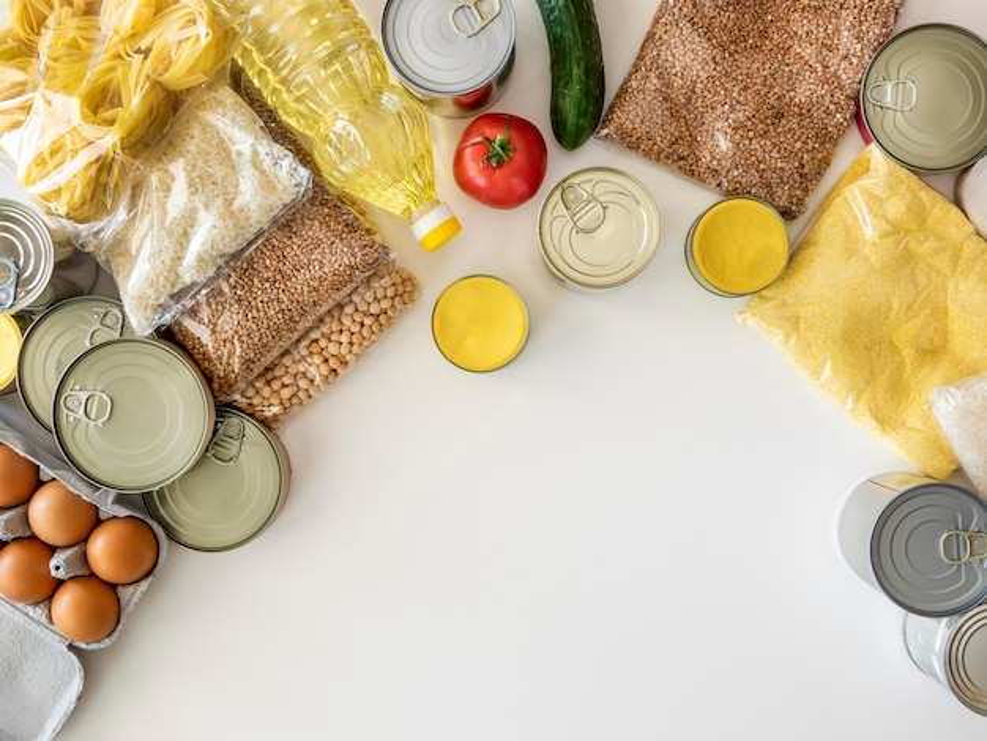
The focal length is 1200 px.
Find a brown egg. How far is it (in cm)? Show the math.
Location: (122, 549)
Edge pixels: (85, 557), (156, 543)
Apparent size = sqrt((156 - 85)^2 + (557 - 543)^2) = 72 px
True size: about 4.7 cm
Depth = focal length * true size / apparent size = 1200 * 4.7 / 72 = 78.3 cm
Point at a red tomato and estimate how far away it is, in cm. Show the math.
Location: (500, 160)
Edge pixels: (454, 155), (547, 166)
Apparent size = sqrt((547 - 454)^2 + (166 - 155)^2) = 94 px
True size: about 6.1 cm
Depth = focal length * true size / apparent size = 1200 * 6.1 / 94 = 77.9 cm
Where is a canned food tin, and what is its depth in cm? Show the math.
Location: (133, 413)
Edge pixels: (52, 421), (215, 407)
Apparent size = sqrt((215 - 52)^2 + (421 - 407)^2) = 164 px
True size: about 10.5 cm
Depth = focal length * true size / apparent size = 1200 * 10.5 / 164 = 76.8 cm
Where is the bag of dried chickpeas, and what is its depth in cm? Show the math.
Location: (330, 347)
Edge pixels: (251, 415), (412, 275)
Apparent size = sqrt((412 - 251)^2 + (415 - 275)^2) = 213 px
True size: about 14.3 cm
Depth = focal length * true size / apparent size = 1200 * 14.3 / 213 = 80.6 cm
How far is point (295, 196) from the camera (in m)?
0.76
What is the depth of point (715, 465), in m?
0.82
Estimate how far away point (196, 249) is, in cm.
75.3
